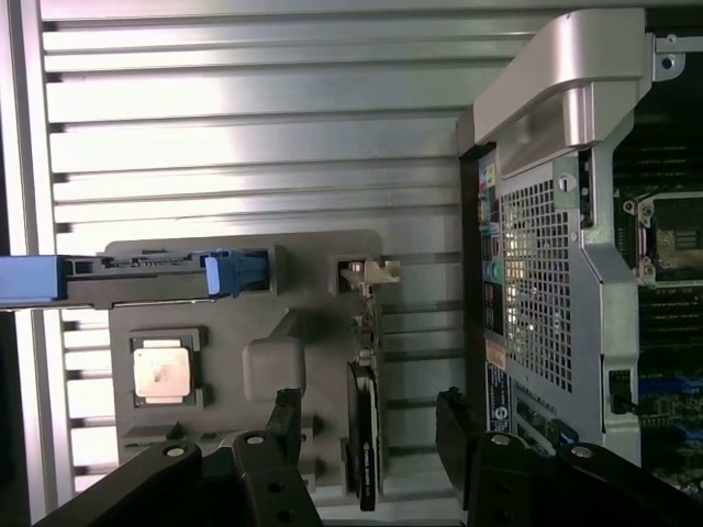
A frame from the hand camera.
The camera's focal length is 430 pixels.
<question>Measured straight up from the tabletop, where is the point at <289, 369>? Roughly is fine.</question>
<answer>6 inches.</answer>
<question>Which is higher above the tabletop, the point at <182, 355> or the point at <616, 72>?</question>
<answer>The point at <616, 72>.</answer>
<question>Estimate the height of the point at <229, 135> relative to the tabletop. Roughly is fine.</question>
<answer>0 inches.</answer>
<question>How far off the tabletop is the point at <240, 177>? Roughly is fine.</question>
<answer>0 inches.</answer>
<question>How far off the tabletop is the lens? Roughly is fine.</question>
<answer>14 inches.</answer>
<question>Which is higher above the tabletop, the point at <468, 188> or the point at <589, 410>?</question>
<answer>The point at <589, 410>.</answer>
